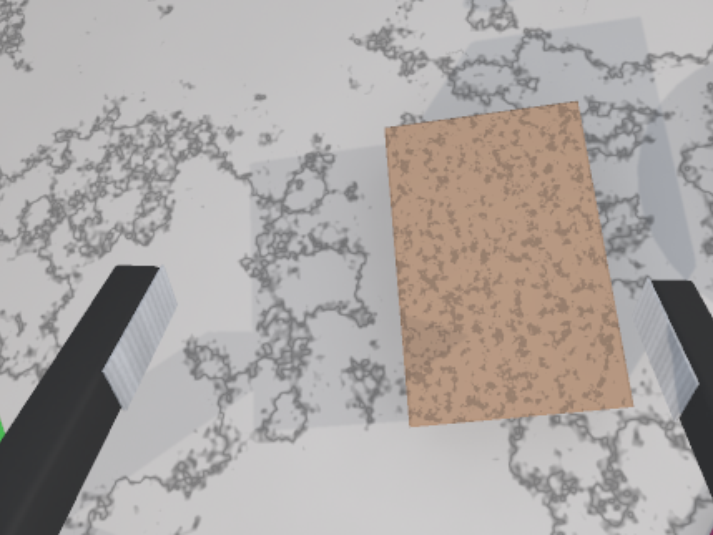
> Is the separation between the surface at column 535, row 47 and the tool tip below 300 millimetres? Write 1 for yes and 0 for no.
1
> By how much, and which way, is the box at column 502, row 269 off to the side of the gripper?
27 millimetres to the right, approximately.
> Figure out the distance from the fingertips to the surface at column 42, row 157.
The fingertips are 182 millimetres from the surface at column 42, row 157.
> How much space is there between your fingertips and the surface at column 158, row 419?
About 119 millimetres straight-line.
